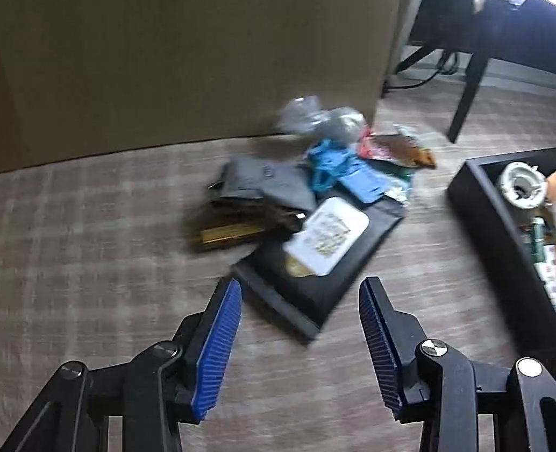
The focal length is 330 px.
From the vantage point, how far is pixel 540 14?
1.200 feet

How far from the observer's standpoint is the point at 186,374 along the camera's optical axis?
3.02 inches

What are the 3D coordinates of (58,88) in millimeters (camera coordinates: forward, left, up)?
(241, 210, 122)

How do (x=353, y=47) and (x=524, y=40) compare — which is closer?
(x=353, y=47)

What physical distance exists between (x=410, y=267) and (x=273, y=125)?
0.189 metres

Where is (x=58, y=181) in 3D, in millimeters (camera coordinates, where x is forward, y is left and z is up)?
(286, 229, 41)

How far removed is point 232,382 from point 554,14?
763 mm

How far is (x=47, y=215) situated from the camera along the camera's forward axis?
0.265 meters

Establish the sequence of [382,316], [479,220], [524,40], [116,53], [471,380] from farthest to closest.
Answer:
[524,40], [479,220], [116,53], [382,316], [471,380]

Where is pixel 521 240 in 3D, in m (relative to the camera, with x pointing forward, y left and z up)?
(0.226, -0.207, -0.017)

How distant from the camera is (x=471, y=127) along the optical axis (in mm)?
369

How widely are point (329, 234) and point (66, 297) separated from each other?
0.225m

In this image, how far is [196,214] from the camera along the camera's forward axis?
10.93 inches

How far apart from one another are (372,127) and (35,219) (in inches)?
14.66

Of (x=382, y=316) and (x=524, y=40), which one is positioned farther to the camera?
(x=524, y=40)

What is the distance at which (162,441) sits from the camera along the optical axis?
0.053 m

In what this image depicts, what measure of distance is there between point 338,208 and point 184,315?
15.0 cm

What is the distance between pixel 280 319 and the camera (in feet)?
0.776

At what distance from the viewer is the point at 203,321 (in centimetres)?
9.9

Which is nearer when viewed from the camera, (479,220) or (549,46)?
(479,220)

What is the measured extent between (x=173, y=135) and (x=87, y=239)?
0.433 feet

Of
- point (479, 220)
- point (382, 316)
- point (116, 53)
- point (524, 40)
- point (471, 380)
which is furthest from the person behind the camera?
point (524, 40)

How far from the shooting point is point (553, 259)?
233 mm
